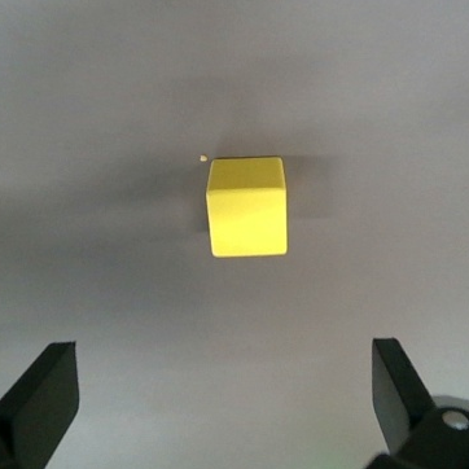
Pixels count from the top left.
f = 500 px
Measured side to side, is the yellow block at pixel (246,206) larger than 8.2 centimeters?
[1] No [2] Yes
1
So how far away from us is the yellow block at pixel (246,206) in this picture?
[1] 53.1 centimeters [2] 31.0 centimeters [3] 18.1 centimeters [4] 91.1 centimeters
2
